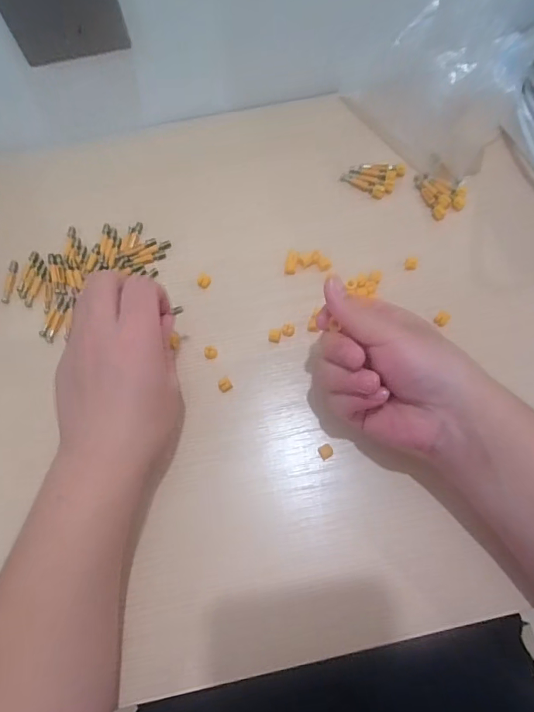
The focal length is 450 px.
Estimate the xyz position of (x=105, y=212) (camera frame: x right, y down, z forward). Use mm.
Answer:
(-151, -133, 439)

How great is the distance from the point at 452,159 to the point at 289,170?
0.15 metres

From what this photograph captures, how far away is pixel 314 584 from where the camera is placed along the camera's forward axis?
1.092ft

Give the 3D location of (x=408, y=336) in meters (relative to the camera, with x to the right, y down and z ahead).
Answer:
(0.087, -0.012, 0.281)

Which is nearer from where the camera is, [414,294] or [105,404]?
[105,404]

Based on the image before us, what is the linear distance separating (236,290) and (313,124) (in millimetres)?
191

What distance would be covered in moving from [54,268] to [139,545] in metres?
0.26

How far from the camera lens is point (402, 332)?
0.28 metres

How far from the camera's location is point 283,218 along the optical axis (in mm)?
430

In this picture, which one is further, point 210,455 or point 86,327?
point 210,455

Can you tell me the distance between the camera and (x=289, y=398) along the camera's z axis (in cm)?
37.5

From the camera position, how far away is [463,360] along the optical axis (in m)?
0.28

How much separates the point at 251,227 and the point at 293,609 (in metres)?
0.33

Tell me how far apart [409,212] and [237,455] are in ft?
0.89

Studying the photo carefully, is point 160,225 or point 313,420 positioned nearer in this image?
point 313,420

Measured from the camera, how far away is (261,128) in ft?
1.53

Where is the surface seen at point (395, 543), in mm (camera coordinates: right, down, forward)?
(98, 144, 336)

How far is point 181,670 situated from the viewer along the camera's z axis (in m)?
0.31

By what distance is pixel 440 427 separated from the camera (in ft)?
0.92

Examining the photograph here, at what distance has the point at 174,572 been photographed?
0.34m

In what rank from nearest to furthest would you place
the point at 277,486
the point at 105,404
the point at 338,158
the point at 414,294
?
the point at 105,404, the point at 277,486, the point at 414,294, the point at 338,158

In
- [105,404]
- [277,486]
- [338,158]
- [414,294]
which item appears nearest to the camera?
[105,404]

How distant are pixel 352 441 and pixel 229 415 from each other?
0.10m
